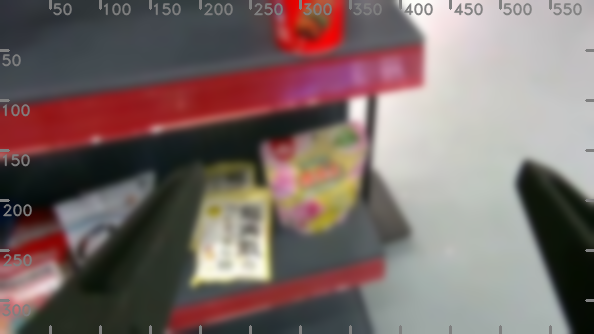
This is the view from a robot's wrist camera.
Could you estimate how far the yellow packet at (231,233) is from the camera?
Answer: 2.4ft
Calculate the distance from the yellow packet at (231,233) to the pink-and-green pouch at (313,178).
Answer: 0.6ft
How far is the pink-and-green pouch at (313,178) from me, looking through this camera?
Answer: 2.2ft
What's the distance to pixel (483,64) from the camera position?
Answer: 6.6ft
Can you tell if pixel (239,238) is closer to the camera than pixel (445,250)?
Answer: yes
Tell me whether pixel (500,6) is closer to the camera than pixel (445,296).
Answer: no
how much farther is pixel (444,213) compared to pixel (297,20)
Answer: 3.6ft
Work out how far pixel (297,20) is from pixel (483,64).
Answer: 6.4ft
